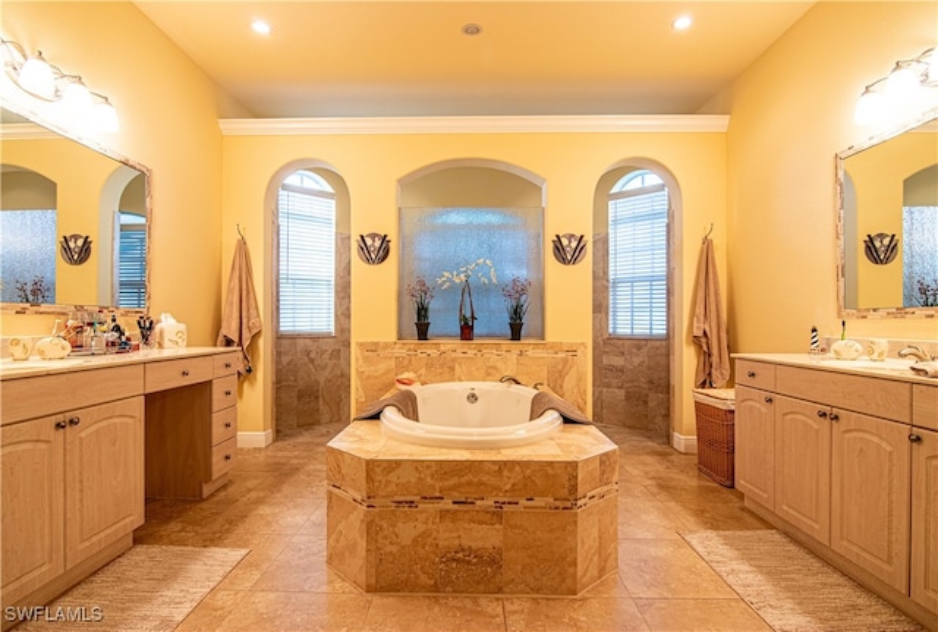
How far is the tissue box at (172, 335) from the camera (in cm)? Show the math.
Edge pixels: (153, 335), (187, 335)
Real size ≈ 20.2 cm
Size in the image = 187 - 153 = 34 px
Focal length ≈ 440 px
Depth = focal length * real size / size in the image = 440 * 20.2 / 34 = 261.4 cm
